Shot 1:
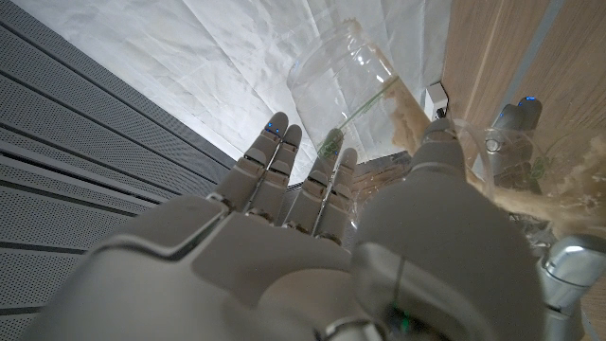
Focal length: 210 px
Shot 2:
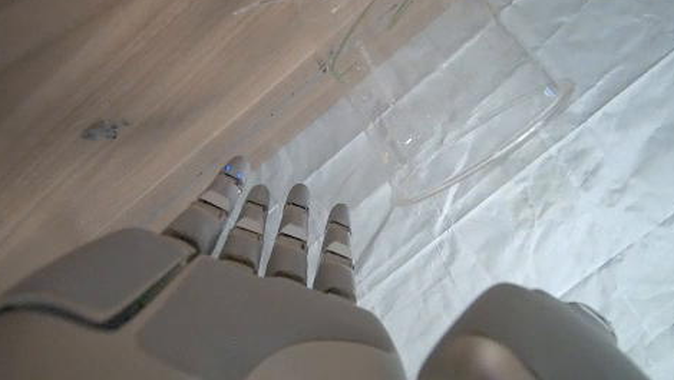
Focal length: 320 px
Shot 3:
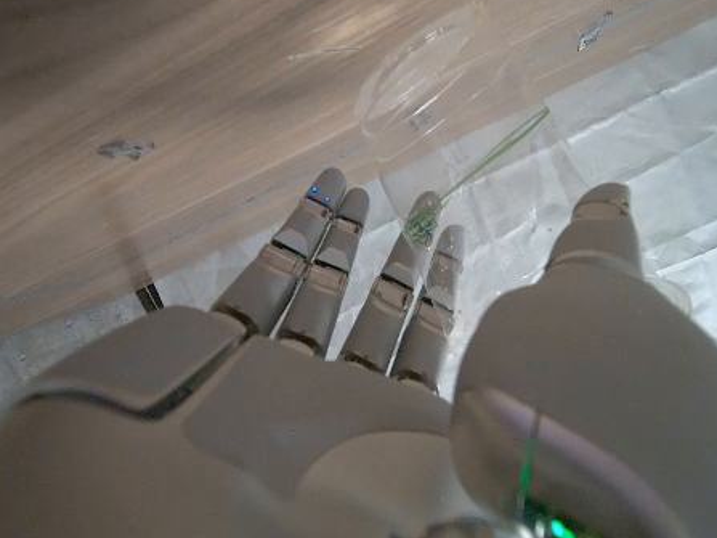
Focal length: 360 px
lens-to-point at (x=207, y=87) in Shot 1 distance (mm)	623
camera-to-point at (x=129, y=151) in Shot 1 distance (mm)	1172
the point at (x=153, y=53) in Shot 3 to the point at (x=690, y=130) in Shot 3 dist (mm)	733
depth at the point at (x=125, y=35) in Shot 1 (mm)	492
